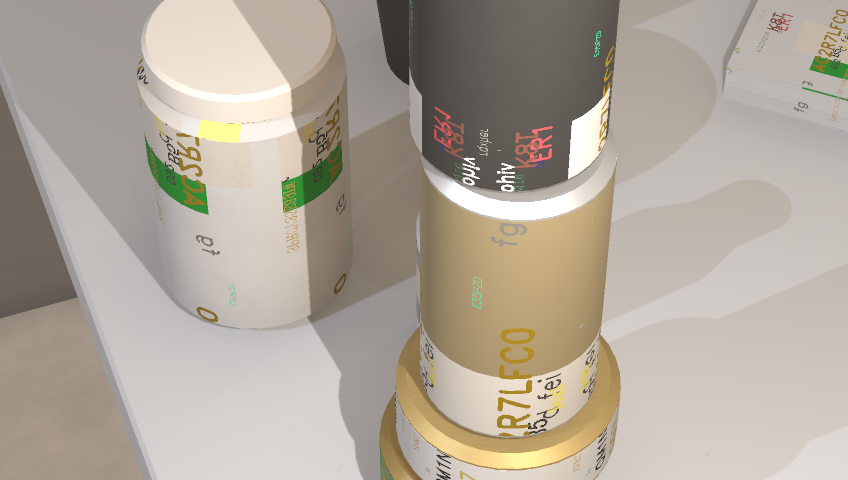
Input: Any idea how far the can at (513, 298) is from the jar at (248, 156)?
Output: 155 millimeters
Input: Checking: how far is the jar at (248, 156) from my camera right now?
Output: 817 millimeters
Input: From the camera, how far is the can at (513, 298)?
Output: 709 millimeters
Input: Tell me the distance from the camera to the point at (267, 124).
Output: 812 millimeters
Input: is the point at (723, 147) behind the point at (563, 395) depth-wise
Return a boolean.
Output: True
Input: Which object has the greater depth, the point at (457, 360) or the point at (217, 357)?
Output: The point at (217, 357)
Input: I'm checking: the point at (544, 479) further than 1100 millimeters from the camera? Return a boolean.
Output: False
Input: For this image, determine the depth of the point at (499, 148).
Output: 664 millimeters
